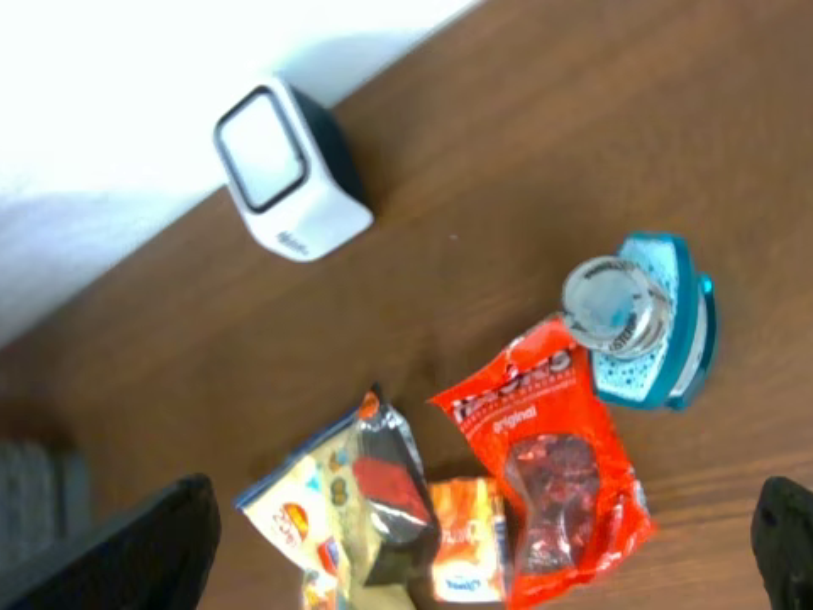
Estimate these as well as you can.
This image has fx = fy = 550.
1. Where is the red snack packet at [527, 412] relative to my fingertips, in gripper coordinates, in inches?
1.0 in right; 4.9 in down; 8.0 in forward
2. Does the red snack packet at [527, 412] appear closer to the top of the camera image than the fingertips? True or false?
true
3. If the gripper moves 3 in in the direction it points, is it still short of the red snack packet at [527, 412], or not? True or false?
true
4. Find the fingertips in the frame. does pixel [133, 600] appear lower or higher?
lower
